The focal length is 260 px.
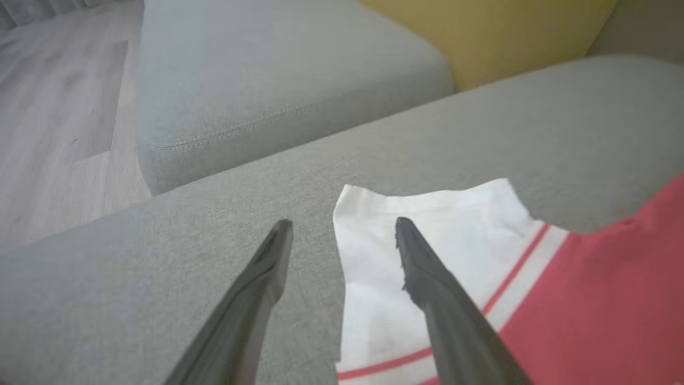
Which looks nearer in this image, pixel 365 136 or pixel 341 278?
pixel 341 278

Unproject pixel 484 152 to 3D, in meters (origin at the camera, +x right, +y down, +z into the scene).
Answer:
(0.130, -0.047, 0.237)

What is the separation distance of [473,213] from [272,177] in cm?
17.3

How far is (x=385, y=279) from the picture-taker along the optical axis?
161 millimetres

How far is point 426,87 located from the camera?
1.490 feet

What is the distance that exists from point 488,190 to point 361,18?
512mm

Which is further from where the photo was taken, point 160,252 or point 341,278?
point 160,252

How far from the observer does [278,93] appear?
383mm

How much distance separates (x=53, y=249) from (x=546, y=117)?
48.7 cm

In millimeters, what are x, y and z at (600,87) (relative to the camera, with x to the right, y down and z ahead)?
(328, -148, 313)

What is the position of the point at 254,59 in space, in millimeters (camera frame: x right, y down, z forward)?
(-142, -236, 420)

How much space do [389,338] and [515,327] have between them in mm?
70

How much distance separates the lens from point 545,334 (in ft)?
0.448

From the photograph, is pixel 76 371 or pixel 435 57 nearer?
pixel 76 371

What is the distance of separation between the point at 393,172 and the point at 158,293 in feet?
0.655

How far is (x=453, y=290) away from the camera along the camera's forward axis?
7.3cm

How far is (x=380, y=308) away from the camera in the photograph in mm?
151

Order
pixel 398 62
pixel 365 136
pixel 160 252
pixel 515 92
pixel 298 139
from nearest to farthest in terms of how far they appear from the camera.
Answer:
pixel 160 252, pixel 365 136, pixel 515 92, pixel 298 139, pixel 398 62

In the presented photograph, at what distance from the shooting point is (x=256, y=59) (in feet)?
1.371

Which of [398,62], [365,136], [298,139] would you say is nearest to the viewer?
[365,136]

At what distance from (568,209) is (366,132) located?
18.8 centimetres

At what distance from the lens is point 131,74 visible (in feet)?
4.005

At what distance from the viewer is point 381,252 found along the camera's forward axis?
0.559 ft
